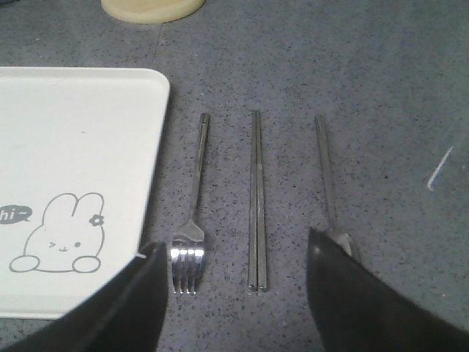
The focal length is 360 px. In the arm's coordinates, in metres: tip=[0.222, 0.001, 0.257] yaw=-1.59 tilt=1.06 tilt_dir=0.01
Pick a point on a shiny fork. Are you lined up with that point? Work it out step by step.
Shiny fork: pixel (187, 249)
Going straight down, the gripper lands: below the image
Gap right in the image ≈ -0.047 m
Gap up in the image ≈ 0.080 m
Image right, in the arm's axes = (cos(yaw), sin(yaw)) = (cos(-1.59), sin(-1.59)) = (-0.019, -1.000)
Image up, in the arm's axes = (-sin(yaw), cos(yaw)) = (1.000, -0.019)
Move = gap right * image right + gap up * image up = -0.047 * (-0.019, -1.000) + 0.080 * (1.000, -0.019) = (0.081, 0.045) m
New position = tip + move = (0.222, 0.001) + (0.081, 0.045) = (0.303, 0.046) m
Length of the move = sqrt(0.081^2 + 0.045^2) = 0.093 m
Lined up (within 0.02 m)? 0.093 >= 0.02, so no
